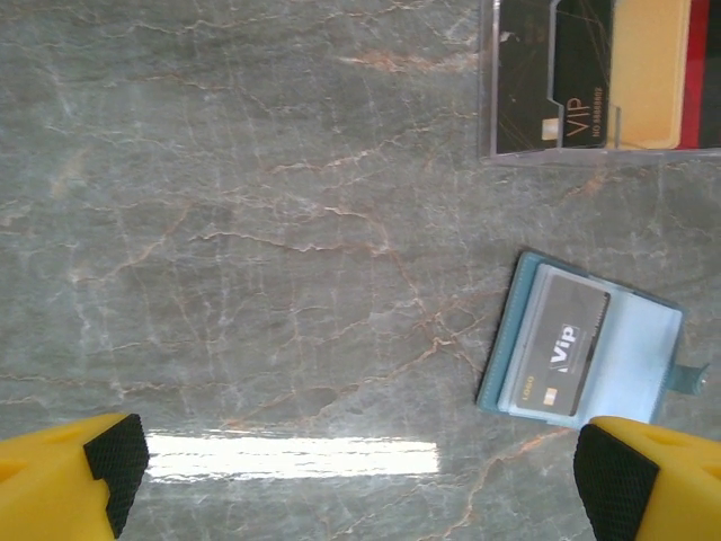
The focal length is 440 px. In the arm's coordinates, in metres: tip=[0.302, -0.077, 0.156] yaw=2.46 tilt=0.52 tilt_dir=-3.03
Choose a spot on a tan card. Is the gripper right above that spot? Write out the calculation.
Tan card: at (649, 68)
Where the gripper would land: (258, 315)
Error right in the picture ≈ 0.199 m
Error up in the picture ≈ 0.126 m
Picture right, in the arm's axes = (cos(yaw), sin(yaw)) = (cos(2.46), sin(2.46)) = (-0.777, 0.630)
Picture up, in the arm's axes = (-sin(yaw), cos(yaw)) = (-0.630, -0.777)
Move = error right * picture right + error up * picture up = 0.199 * (-0.777, 0.630) + 0.126 * (-0.630, -0.777) = (-0.234, 0.027) m
Goal = tip + move = (0.302, -0.077) + (-0.234, 0.027) = (0.068, -0.050) m
Distance to move = sqrt((-0.234)^2 + 0.027^2) = 0.236 m
Lined up (within 0.02 m)? 0.236 >= 0.02, so no
